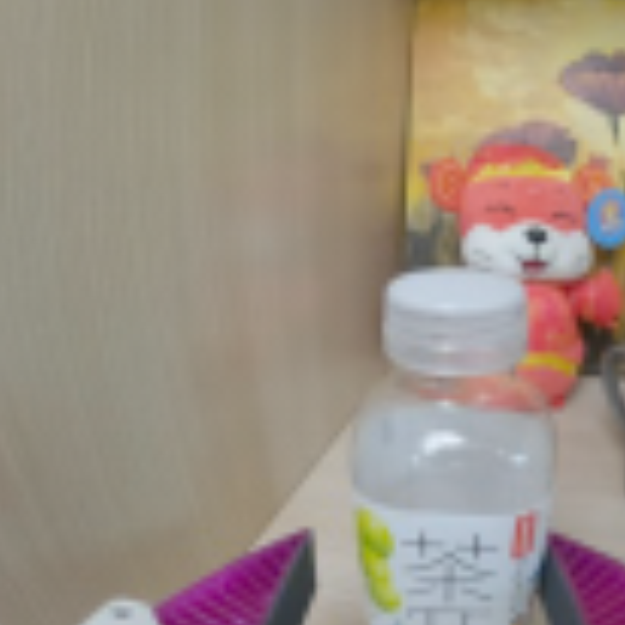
**Locate a wooden side panel with one point.**
(x=106, y=142)

